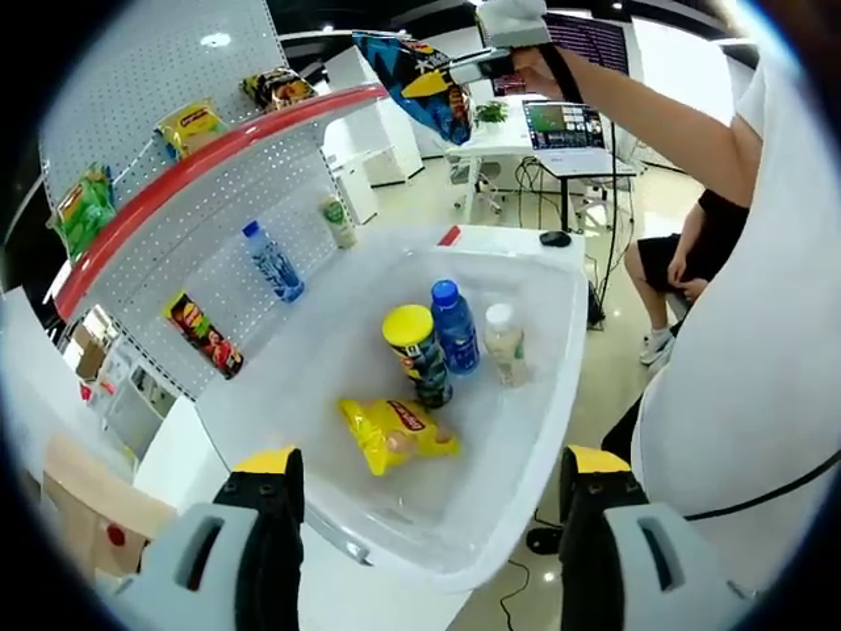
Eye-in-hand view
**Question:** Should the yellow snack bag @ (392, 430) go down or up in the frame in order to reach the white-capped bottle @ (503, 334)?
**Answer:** Up.

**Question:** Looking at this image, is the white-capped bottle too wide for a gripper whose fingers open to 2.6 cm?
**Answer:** Yes.

